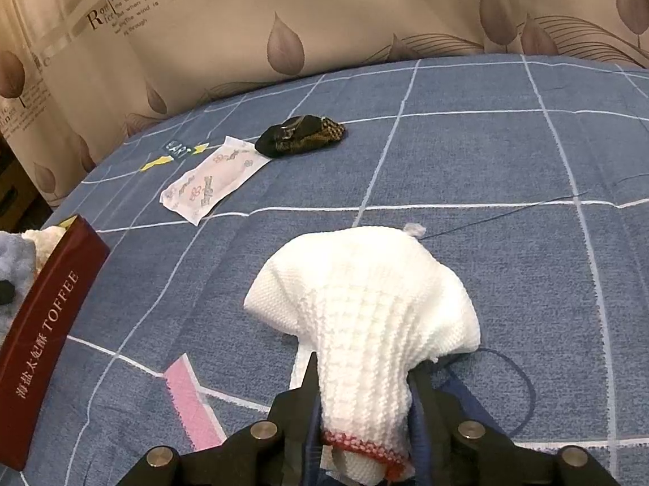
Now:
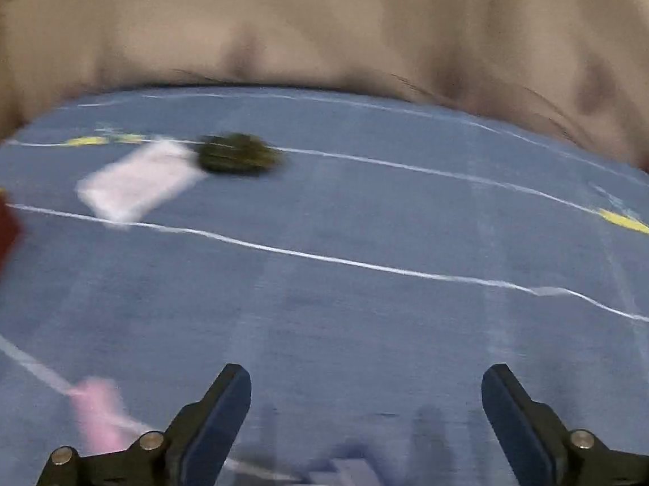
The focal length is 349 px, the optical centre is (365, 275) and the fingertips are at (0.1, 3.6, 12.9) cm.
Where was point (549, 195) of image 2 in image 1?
[621, 113]
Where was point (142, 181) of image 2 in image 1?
[214, 179]
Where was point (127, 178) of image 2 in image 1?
[200, 180]
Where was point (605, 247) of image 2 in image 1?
out of view
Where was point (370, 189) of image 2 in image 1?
[437, 139]
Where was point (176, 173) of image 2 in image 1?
[246, 164]
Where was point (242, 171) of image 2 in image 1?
[311, 149]
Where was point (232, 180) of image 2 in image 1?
[302, 158]
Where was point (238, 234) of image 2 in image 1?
[313, 203]
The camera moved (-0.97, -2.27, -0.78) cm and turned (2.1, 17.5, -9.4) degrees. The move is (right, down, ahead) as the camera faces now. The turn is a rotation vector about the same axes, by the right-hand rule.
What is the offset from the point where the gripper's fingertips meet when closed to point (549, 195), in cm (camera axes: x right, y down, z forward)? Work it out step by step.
Match in image 1: (621, 113)
Lens distortion: too large to triangulate
Depth ≈ 28.4 cm
Right of the camera ≈ 17.0 cm
Down from the camera ≈ -7.4 cm
From the fingertips = (right, down, depth) - fingertips = (17.0, -7.4, 28.4) - (0.1, 3.6, 12.9) = (16.9, -11.0, 15.5) cm
Would closing now pinch that exact spot? no
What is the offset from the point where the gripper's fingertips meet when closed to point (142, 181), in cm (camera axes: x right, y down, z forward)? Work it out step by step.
Match in image 1: (214, 179)
Lens distortion: too large to triangulate
Depth ≈ 22.9 cm
Right of the camera ≈ -17.8 cm
Down from the camera ≈ -7.5 cm
From the fingertips = (right, down, depth) - fingertips = (-17.8, -7.5, 22.9) - (0.1, 3.6, 12.9) = (-17.9, -11.1, 10.0) cm
Would closing now pinch that exact spot? no
